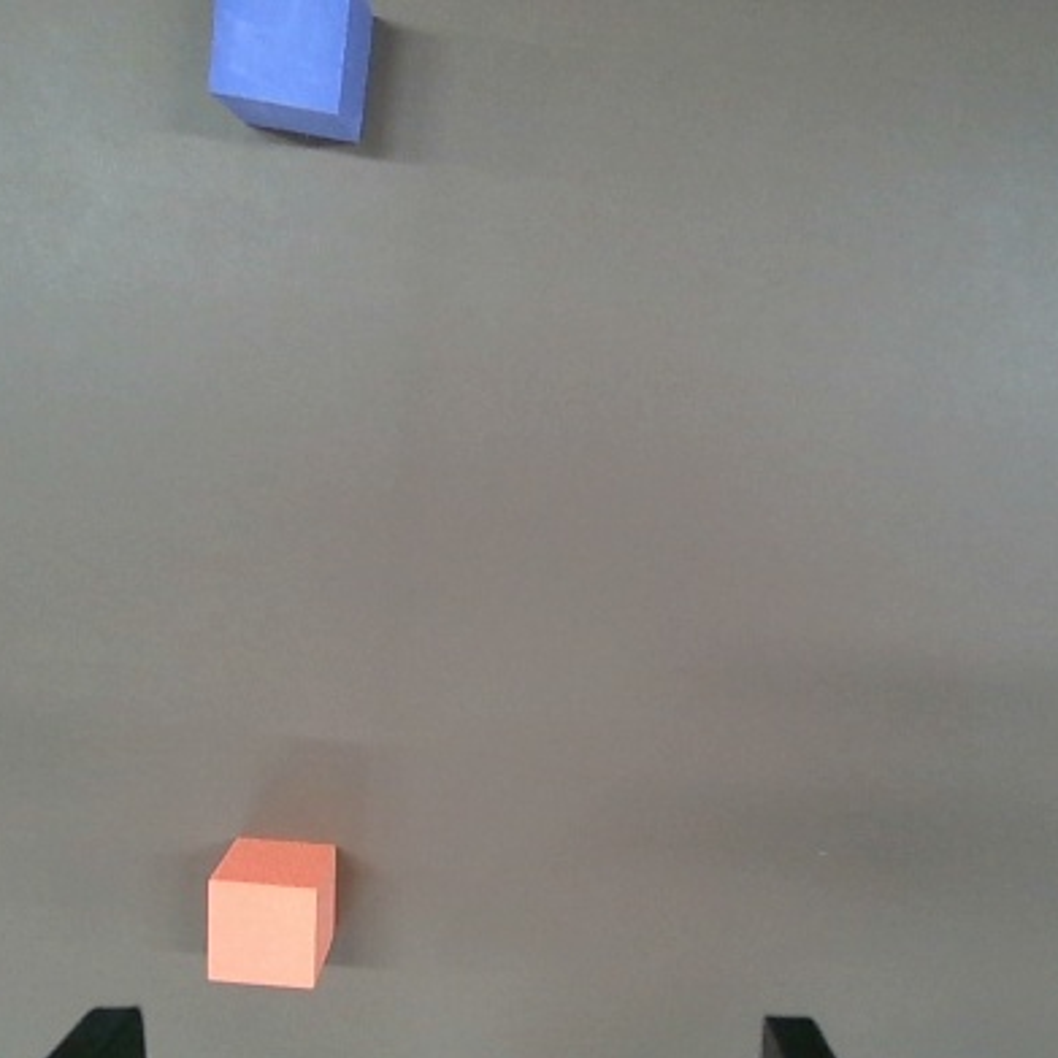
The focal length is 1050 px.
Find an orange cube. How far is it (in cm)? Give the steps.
Pixel: (274, 915)
Endpoints: (266, 987), (276, 838)
Apparent span = √((276 − 266)² + (987 − 838)²) = 149 px
Real span ≈ 8.4 cm
Depth = focal length × real span / apparent span = 1050 × 8.4 / 149 = 59.2 cm
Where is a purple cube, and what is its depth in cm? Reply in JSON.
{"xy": [290, 66], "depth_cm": 46.7}
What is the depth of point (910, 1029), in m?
0.660
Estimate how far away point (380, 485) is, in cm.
57.5
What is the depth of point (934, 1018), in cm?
65.7
